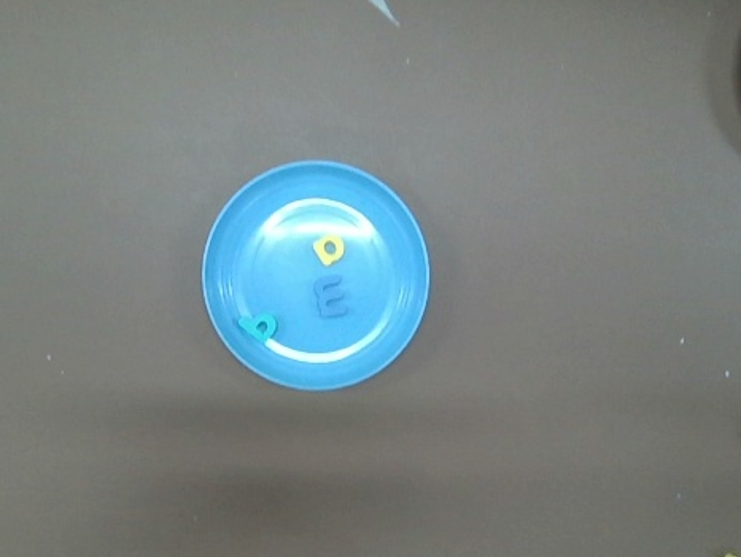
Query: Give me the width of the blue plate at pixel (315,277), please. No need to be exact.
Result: Approx. 8 inches
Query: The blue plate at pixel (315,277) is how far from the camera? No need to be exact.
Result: Approx. 22 inches
